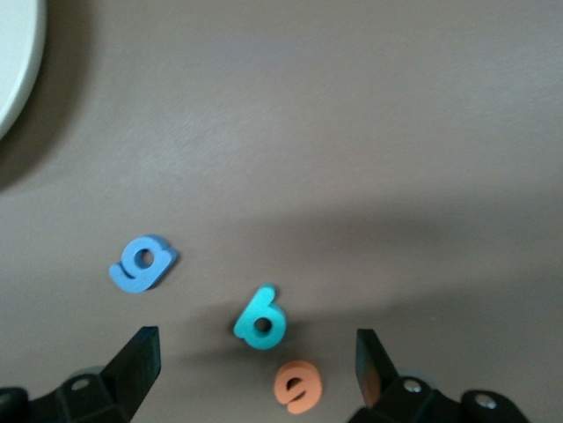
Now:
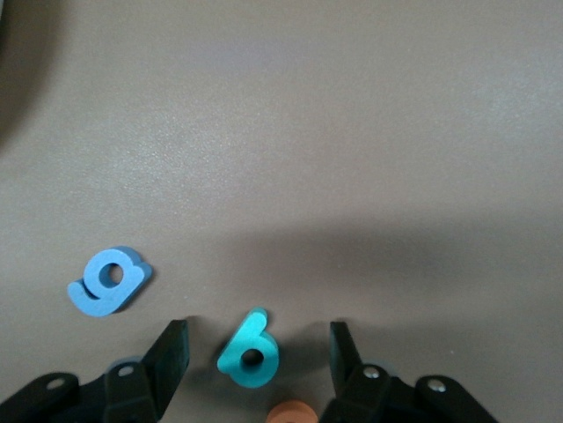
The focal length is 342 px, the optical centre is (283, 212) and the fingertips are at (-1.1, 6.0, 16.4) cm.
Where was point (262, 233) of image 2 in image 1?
[269, 220]
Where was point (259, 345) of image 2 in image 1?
[269, 315]
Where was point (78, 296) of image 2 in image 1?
[118, 276]
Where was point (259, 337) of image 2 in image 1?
[268, 308]
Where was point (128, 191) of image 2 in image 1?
[154, 188]
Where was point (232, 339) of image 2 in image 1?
[245, 310]
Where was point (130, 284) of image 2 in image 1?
[160, 265]
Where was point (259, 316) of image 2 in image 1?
[268, 291]
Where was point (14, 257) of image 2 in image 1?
[63, 245]
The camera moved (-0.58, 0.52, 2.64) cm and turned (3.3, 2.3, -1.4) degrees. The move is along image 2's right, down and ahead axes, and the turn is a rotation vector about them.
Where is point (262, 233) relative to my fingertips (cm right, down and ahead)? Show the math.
Match in image 1: (269, 220)
Lens distortion: small
With the camera's turn undone = (269, 220) rotated by (-3.3, -2.3, 1.4) degrees = (255, 239)
Shift in x = 255 − 262 = -7 px, too small to triangulate
Estimated depth ≈ 15.9 cm
Right of the camera = (x − centre x) × depth / focal length = (262 − 283) × 15.9 / 342 = -1.0 cm
Down from the camera = (y − centre y) × depth / focal length = (233 − 212) × 15.9 / 342 = 1.0 cm
From the fingertips = (right, down, depth) − fingertips = (-1.0, 1.0, 15.9) − (-1.1, 6.0, 16.4) = (0.1, -5.0, -0.5) cm
Between the fingers? no
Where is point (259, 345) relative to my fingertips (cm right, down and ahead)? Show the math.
Match in image 1: (269, 315)
Lens distortion: small
With the camera's turn undone = (269, 315) rotated by (-3.3, -2.3, 1.4) degrees = (252, 337)
Shift in y = 337 − 345 = -8 px, too small to triangulate
Estimated depth ≈ 15.1 cm
Right of the camera = (x − centre x) × depth / focal length = (259 − 283) × 15.1 / 342 = -1.1 cm
Down from the camera = (y − centre y) × depth / focal length = (345 − 212) × 15.1 / 342 = 5.9 cm
From the fingertips = (right, down, depth) − fingertips = (-1.1, 5.9, 15.1) − (-1.1, 6.0, 16.4) = (0.0, -0.1, -1.3) cm
Between the fingers? yes
